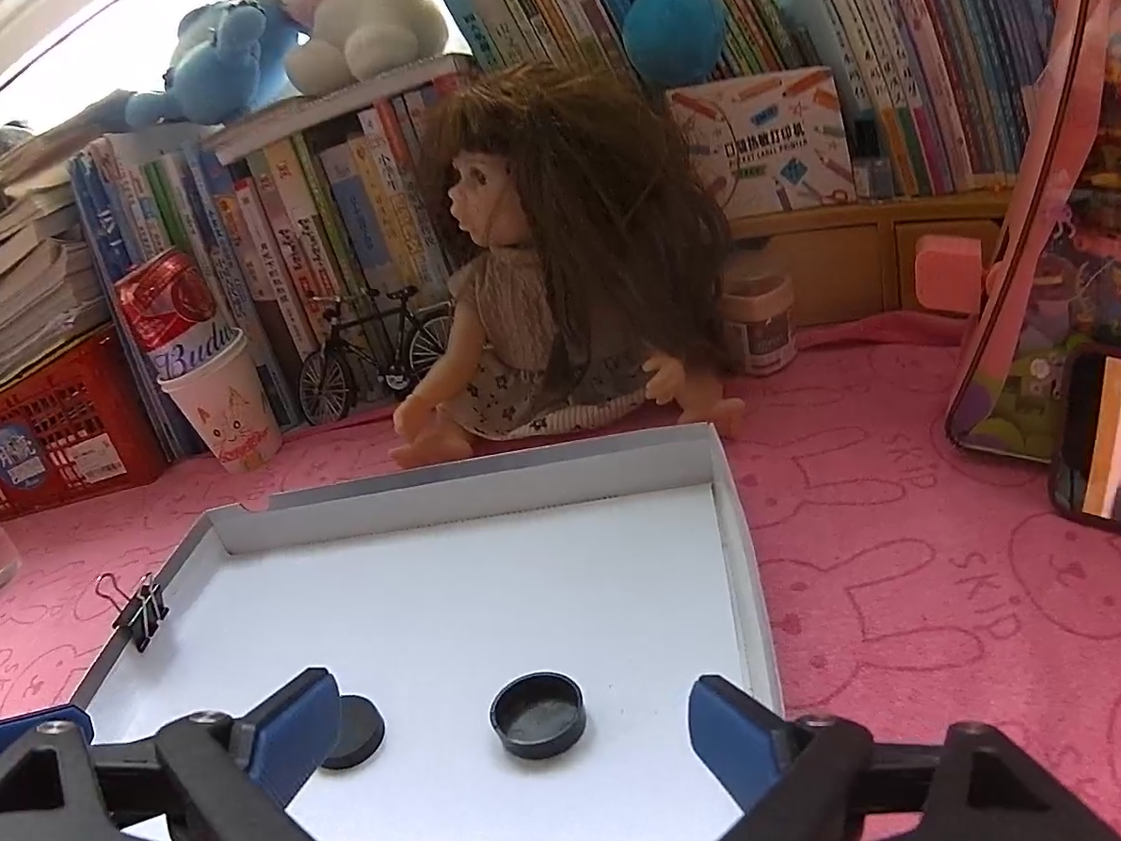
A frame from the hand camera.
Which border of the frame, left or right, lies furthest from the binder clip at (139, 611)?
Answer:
right
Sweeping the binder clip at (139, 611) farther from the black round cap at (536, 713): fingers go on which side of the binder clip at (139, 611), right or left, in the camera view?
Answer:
right
